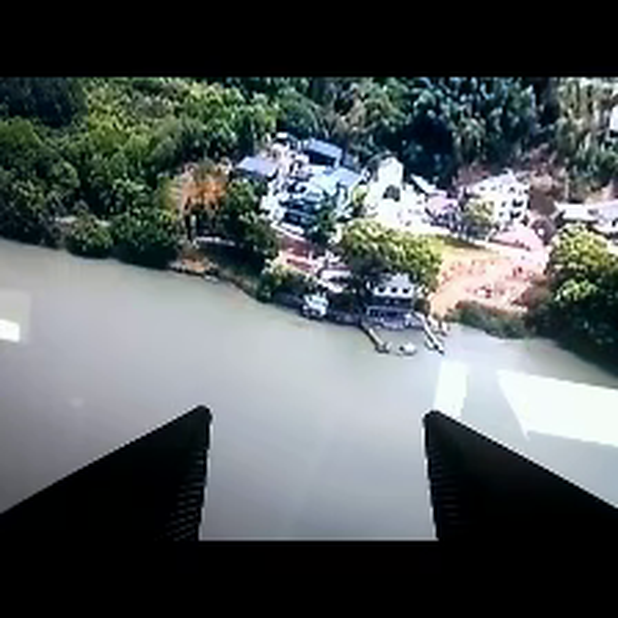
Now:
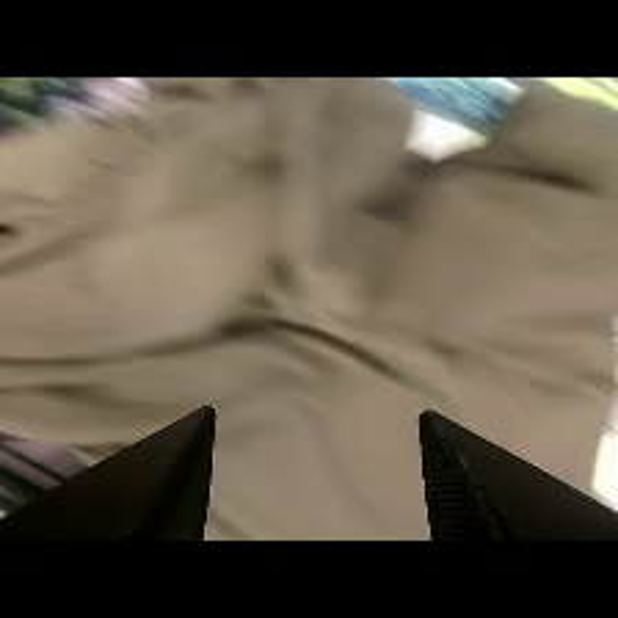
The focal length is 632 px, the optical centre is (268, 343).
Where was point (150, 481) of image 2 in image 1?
on the gripper
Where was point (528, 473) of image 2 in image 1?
on the gripper
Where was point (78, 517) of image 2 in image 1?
on the gripper
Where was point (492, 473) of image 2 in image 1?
on the gripper
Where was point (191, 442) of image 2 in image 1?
on the gripper
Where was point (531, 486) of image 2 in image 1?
on the gripper
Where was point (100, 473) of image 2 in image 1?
on the gripper
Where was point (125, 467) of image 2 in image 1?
on the gripper
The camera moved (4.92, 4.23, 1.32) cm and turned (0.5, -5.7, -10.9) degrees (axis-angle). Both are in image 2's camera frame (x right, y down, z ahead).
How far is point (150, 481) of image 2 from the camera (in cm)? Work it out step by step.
In image 1: it moves with the camera, so can't triangulate
Estimated depth: about 13.1 cm
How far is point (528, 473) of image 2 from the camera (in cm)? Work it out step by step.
In image 1: it moves with the camera, so can't triangulate
Estimated depth: about 13.3 cm
